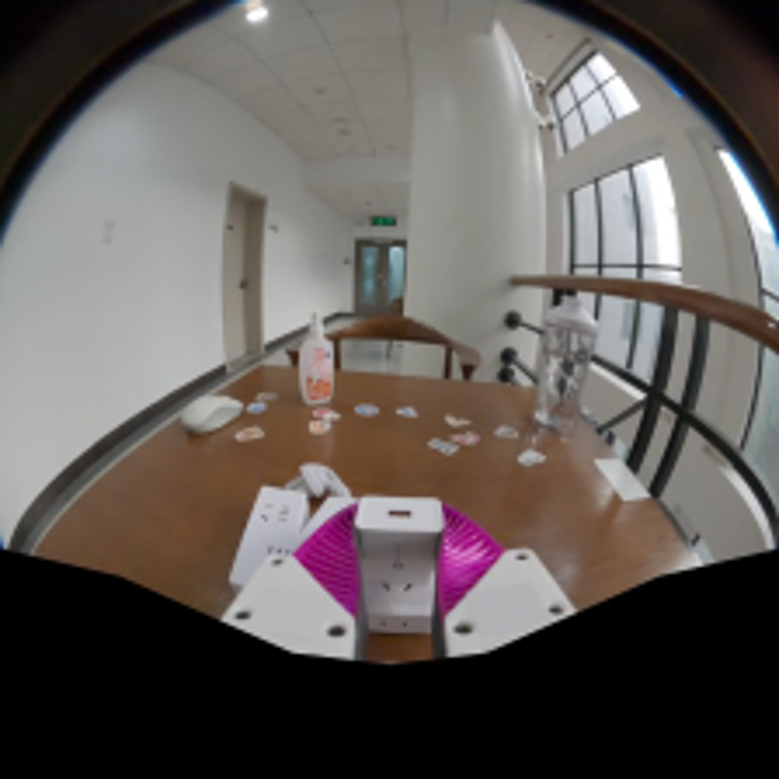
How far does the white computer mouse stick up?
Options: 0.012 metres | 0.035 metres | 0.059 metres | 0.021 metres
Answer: 0.035 metres
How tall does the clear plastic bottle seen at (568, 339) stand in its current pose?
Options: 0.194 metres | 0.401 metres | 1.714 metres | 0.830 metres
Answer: 0.194 metres
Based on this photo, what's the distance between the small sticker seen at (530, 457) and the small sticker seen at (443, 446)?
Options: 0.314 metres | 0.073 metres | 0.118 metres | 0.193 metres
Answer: 0.118 metres
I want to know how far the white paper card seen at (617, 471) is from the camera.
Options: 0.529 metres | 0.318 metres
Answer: 0.318 metres
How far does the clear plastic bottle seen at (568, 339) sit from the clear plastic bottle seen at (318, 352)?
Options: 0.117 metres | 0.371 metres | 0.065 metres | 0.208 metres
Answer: 0.371 metres
